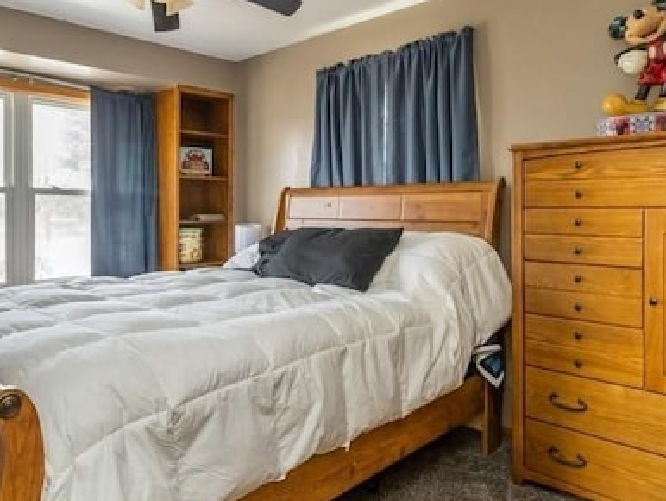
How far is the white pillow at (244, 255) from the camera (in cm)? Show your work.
Opposite edges: (223, 267), (259, 249)
Actual size ≈ 25.3 cm
Size in pixels = √((259 - 223)² + (267 - 249)²) = 40 px
Focal length ≈ 530 px
Distance = focal length × actual size / size in pixels = 530 × 25.3 / 40 = 335.2 cm
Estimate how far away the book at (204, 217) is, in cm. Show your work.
Opposite edges: (189, 218), (224, 218)
Actual size ≈ 29.8 cm
Size in pixels = 224 - 189 = 35 px
Distance = focal length × actual size / size in pixels = 530 × 29.8 / 35 = 451.3 cm
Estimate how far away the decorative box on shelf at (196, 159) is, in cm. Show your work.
Opposite edges: (179, 161), (213, 161)
Actual size ≈ 28.2 cm
Size in pixels = 213 - 179 = 34 px
Distance = focal length × actual size / size in pixels = 530 × 28.2 / 34 = 439.6 cm
